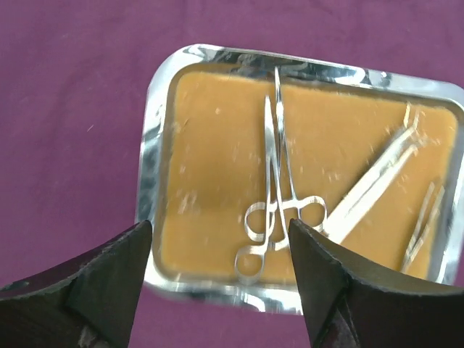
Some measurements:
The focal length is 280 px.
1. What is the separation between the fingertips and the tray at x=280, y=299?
116 millimeters
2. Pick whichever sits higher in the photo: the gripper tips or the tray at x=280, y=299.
the gripper tips
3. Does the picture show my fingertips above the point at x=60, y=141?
no
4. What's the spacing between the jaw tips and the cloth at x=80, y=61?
159 millimeters
